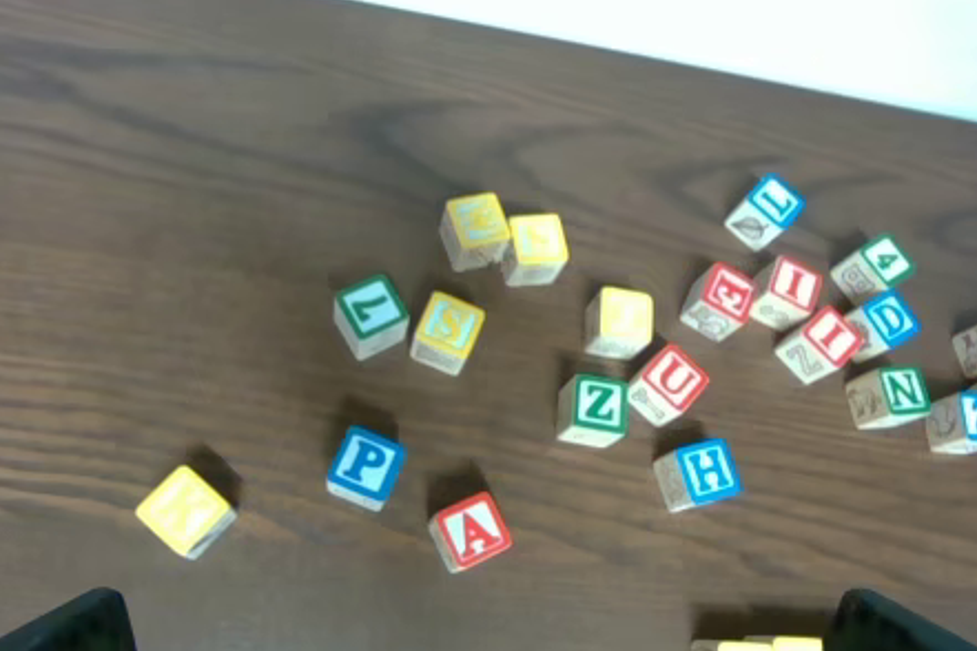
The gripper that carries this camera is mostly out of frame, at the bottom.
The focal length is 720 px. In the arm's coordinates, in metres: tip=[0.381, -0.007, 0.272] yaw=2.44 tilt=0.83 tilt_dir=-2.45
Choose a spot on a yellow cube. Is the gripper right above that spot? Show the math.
Yellow cube: at (187, 512)
Where the gripper would land: (358, 640)
Offset right in the image ≈ -0.082 m
Offset up in the image ≈ 0.054 m
Image right, in the arm's axes = (cos(yaw), sin(yaw)) = (cos(2.44), sin(2.44)) = (-0.764, 0.645)
Image up, in the arm's axes = (-sin(yaw), cos(yaw)) = (-0.645, -0.764)
Move = offset right × image right + offset up × image up = -0.082 × (-0.764, 0.645) + 0.054 × (-0.645, -0.764) = (0.028, -0.094) m
Goal = tip + move = (0.381, -0.007) + (0.028, -0.094) = (0.409, -0.101) m
Length of the move = √(0.028² + (-0.094)²) = 0.098 m
Lined up (within 0.02 m)? 0.098 ≥ 0.02, so no
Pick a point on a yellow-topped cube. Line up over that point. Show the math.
Yellow-topped cube: at (537, 257)
Where the gripper would land: (358, 640)
Offset right in the image ≈ 0.084 m
Offset up in the image ≈ 0.203 m
Image right, in the arm's axes = (cos(yaw), sin(yaw)) = (cos(2.44), sin(2.44)) = (-0.764, 0.645)
Image up, in the arm's axes = (-sin(yaw), cos(yaw)) = (-0.645, -0.764)
Move = offset right × image right + offset up × image up = 0.084 × (-0.764, 0.645) + 0.203 × (-0.645, -0.764) = (-0.195, -0.101) m
Goal = tip + move = (0.381, -0.007) + (-0.195, -0.101) = (0.186, -0.108) m
Length of the move = √((-0.195)² + (-0.101)²) = 0.220 m
Already lined up (within 0.02 m)? 0.220 ≥ 0.02, so no
